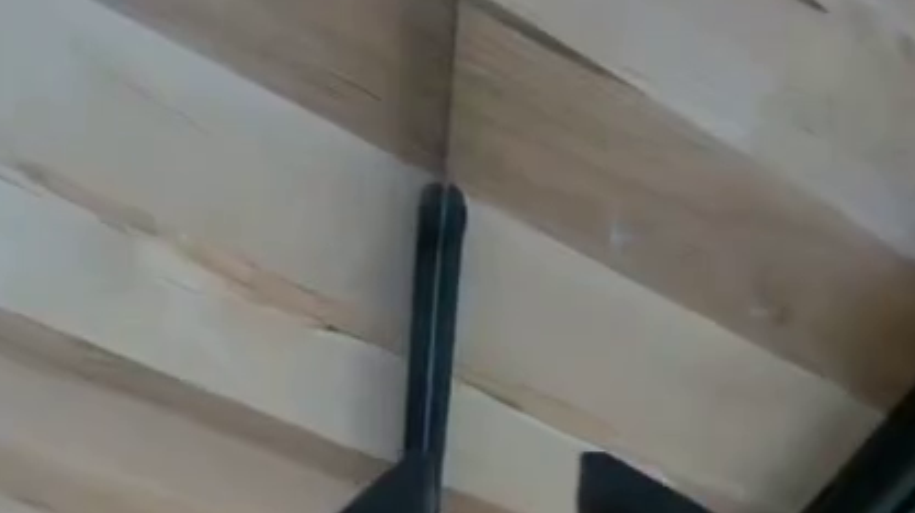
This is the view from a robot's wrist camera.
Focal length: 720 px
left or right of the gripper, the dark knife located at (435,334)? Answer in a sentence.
To center on the dark knife located at (435,334), the arm must translate left.
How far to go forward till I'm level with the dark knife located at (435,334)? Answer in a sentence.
Moving straight along its axis, the tool tip reaches the level of the dark knife located at (435,334) after 0.104m.
